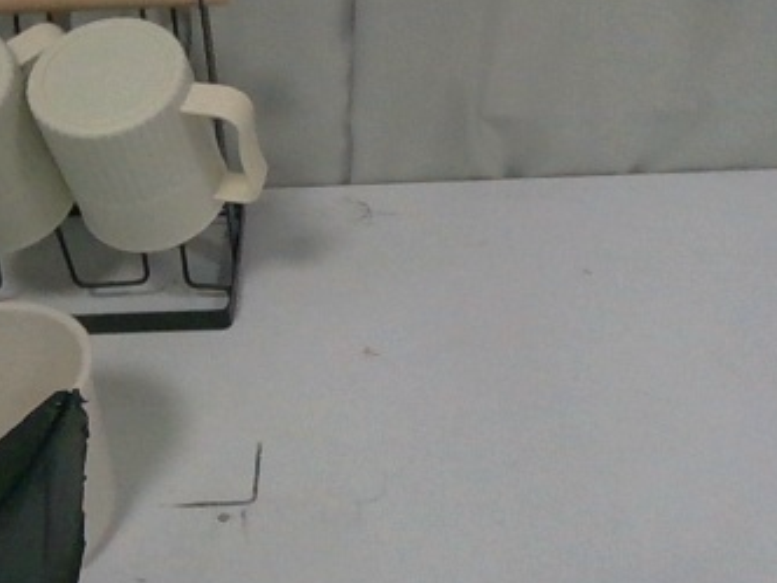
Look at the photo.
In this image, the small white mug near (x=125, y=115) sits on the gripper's left.
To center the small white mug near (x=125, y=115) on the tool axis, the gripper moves 110 millimetres to the left and 111 millimetres down.
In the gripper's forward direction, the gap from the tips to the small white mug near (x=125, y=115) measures 299 millimetres.
